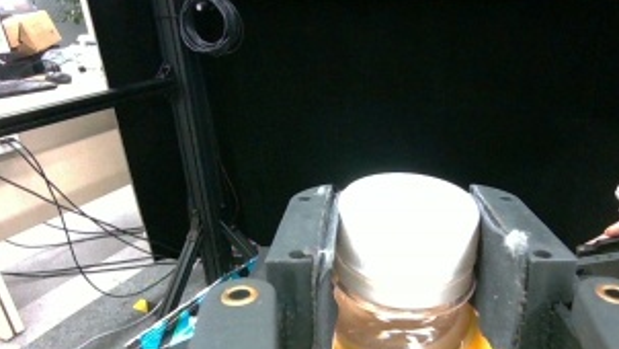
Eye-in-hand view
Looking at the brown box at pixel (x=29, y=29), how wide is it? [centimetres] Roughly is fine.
18
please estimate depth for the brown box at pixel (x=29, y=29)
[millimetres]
1678
